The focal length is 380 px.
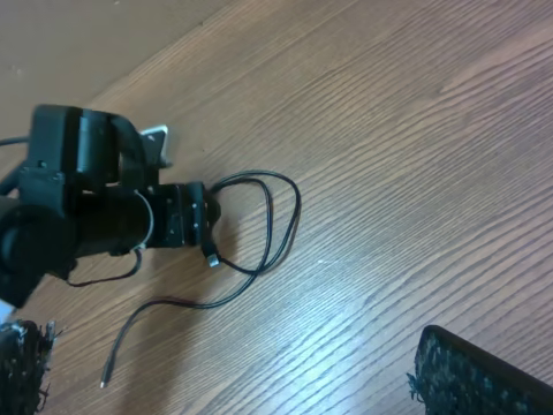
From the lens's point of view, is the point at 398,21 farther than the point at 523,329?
Yes

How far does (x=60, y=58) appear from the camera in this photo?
571mm

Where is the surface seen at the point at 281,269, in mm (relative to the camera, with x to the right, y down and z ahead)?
(5, 73, 445)

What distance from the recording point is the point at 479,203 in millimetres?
423

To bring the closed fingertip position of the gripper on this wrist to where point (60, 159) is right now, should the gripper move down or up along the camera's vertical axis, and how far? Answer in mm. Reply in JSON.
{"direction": "up", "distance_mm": 70}

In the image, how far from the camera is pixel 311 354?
0.402 metres

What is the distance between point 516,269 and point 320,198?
209mm

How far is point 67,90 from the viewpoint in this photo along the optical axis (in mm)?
617

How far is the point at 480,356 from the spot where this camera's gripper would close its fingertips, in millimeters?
53

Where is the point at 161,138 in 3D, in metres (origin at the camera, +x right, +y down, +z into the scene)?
(-0.124, -0.074, 0.393)

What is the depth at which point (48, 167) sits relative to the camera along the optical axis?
0.860ft

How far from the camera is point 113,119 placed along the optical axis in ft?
0.947

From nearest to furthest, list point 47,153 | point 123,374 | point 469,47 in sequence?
point 47,153, point 123,374, point 469,47

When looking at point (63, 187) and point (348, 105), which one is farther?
point (348, 105)

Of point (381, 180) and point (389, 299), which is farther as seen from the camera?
point (381, 180)

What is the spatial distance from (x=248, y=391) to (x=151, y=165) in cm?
26.1

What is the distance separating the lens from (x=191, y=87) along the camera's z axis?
0.595 m

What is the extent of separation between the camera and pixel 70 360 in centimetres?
46.1

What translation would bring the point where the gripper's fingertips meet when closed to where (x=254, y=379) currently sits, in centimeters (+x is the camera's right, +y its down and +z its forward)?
(-1.5, 15.2, 31.0)

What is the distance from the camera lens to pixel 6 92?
1.852 ft

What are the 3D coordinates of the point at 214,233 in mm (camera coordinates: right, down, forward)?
(-82, 34, 484)

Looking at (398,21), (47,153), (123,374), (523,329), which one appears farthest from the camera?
(398,21)

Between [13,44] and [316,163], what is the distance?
0.487m

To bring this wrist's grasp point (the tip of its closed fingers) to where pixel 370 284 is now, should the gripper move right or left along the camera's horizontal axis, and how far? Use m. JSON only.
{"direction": "right", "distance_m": 0.110}

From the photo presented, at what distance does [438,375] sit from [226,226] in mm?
408

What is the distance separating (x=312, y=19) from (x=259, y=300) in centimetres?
43.5

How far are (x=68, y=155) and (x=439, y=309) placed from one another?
371 millimetres
